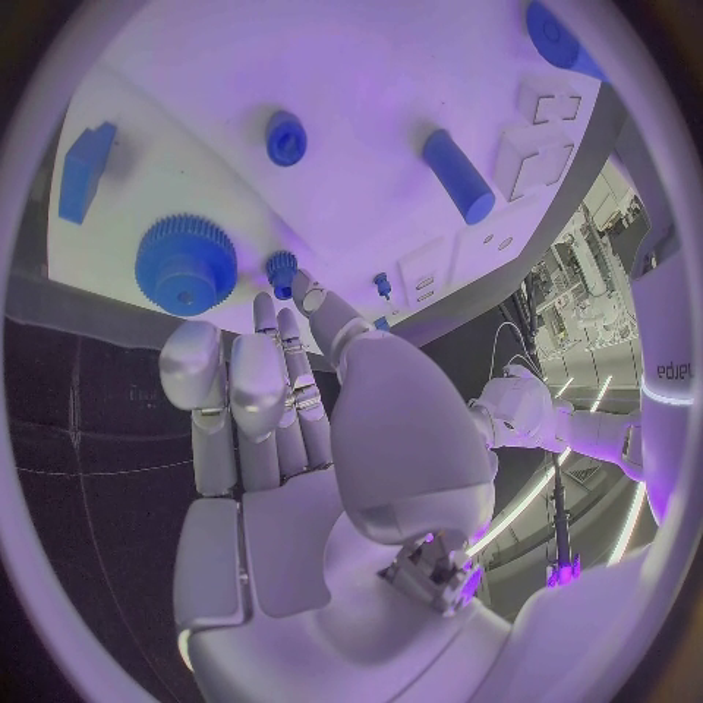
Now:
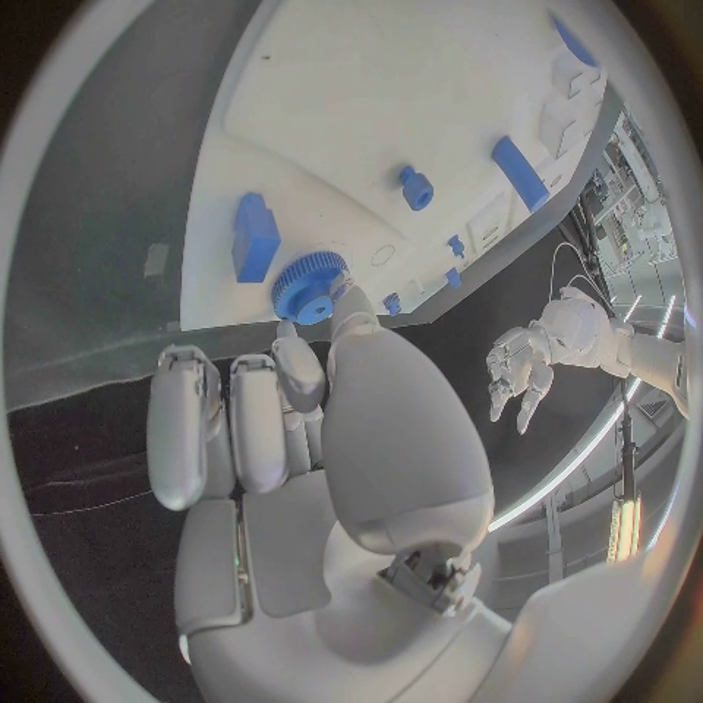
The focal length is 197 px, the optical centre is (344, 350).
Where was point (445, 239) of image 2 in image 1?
[371, 274]
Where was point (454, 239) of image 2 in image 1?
[381, 276]
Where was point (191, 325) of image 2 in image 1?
[60, 277]
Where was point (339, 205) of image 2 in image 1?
[207, 165]
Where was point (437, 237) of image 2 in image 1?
[357, 265]
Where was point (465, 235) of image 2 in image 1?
[394, 276]
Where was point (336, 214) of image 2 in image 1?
[205, 178]
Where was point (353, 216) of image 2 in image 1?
[230, 188]
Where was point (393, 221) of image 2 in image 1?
[276, 204]
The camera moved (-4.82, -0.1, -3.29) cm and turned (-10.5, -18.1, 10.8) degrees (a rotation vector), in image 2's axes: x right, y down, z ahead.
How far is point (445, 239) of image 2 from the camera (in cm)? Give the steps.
In image 1: (371, 274)
Lens distortion: too large to triangulate
Depth by eye ≈ 18.8 cm
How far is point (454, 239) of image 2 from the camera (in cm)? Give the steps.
In image 1: (381, 276)
Lens distortion: too large to triangulate
Depth by eye ≈ 18.8 cm
